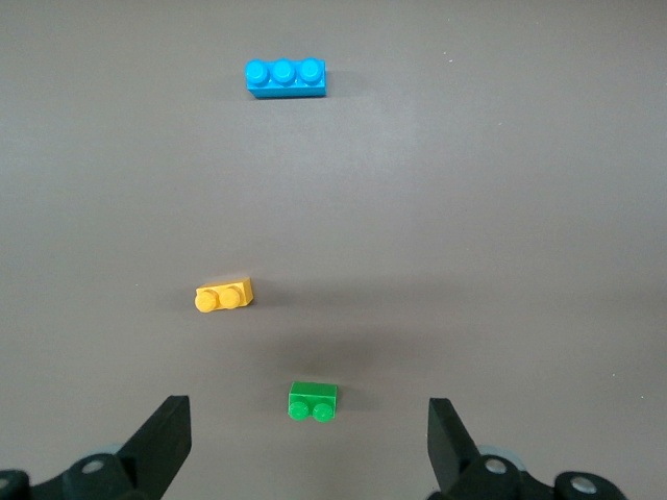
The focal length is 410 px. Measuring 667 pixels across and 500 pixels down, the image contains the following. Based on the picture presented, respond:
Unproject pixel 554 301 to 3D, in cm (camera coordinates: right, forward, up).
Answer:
(29.8, 54.9, -6.4)

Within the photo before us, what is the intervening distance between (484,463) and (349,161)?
458 mm

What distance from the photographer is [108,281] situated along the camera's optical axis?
557mm

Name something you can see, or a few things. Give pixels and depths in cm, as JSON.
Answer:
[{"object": "green two-stud brick", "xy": [313, 402], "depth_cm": 53.1}, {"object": "blue three-stud brick", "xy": [287, 77], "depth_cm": 47.6}, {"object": "yellow block", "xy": [224, 296], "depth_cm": 50.8}]

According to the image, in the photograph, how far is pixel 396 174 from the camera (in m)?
0.531

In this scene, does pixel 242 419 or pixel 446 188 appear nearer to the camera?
pixel 446 188

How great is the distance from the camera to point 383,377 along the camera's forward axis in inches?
22.32

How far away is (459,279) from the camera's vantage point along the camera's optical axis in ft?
1.795

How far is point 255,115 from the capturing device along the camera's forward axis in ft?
1.723

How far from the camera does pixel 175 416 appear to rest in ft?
0.448

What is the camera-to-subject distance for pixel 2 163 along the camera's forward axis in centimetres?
53.8

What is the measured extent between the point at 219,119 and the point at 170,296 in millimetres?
249

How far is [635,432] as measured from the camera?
57.1cm

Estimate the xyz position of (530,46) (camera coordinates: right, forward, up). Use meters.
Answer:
(0.246, 0.507, 0.264)

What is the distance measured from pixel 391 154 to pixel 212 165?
0.237 m

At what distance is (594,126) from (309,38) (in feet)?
1.264

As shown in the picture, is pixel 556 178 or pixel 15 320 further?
pixel 15 320
